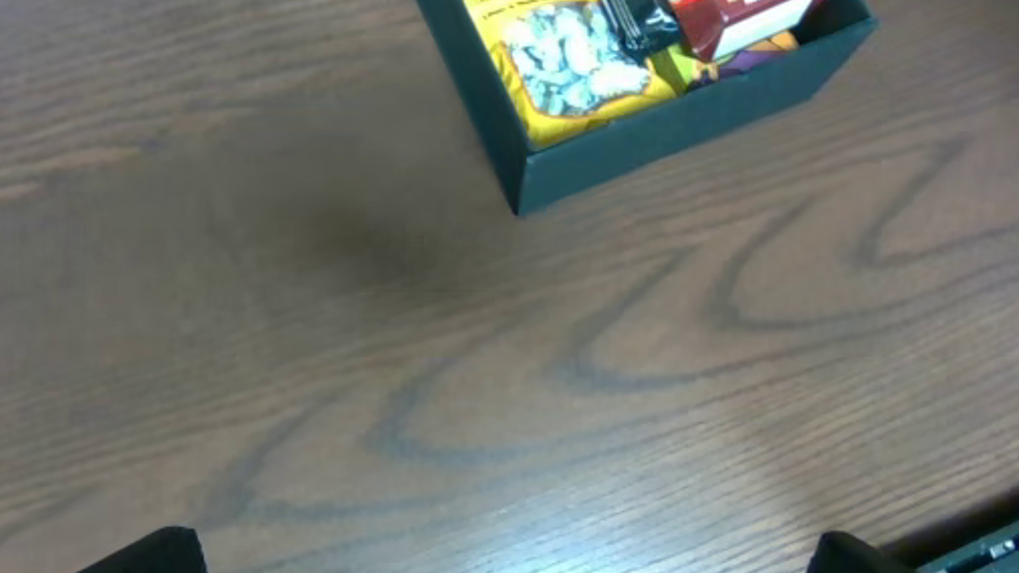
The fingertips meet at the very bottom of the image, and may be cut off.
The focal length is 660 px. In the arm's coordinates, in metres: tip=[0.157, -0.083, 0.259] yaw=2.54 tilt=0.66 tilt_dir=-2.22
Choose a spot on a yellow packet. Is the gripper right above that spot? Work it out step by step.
Yellow packet: pixel (578, 83)
Where the gripper would land: (478, 494)
Offset right in the picture ≈ 0.052 m
Offset up in the picture ≈ 0.224 m
Picture right, in the arm's axes = (cos(yaw), sin(yaw)) = (cos(2.54), sin(2.54)) = (-0.824, 0.566)
Picture up, in the arm's axes = (-sin(yaw), cos(yaw)) = (-0.566, -0.824)
Move = offset right × picture right + offset up × picture up = 0.052 × (-0.824, 0.566) + 0.224 × (-0.566, -0.824) = (-0.170, -0.155) m
Target = tip + move = (0.157, -0.083) + (-0.170, -0.155) = (-0.013, -0.238) m
Distance to move = √((-0.170)² + (-0.155)²) = 0.230 m
Lined up (within 0.02 m)? 0.230 ≥ 0.02, so no
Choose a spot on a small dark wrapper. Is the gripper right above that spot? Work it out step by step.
Small dark wrapper: pixel (636, 7)
Where the gripper would land: (478, 494)
Offset right in the picture ≈ 0.084 m
Offset up in the picture ≈ 0.264 m
Picture right, in the arm's axes = (cos(yaw), sin(yaw)) = (cos(2.54), sin(2.54)) = (-0.824, 0.566)
Picture up, in the arm's axes = (-sin(yaw), cos(yaw)) = (-0.566, -0.824)
Move = offset right × picture right + offset up × picture up = 0.084 × (-0.824, 0.566) + 0.264 × (-0.566, -0.824) = (-0.219, -0.170) m
Target = tip + move = (0.157, -0.083) + (-0.219, -0.170) = (-0.062, -0.253) m
Distance to move = √((-0.219)² + (-0.170)²) = 0.277 m
Lined up (within 0.02 m)? 0.277 ≥ 0.02, so no
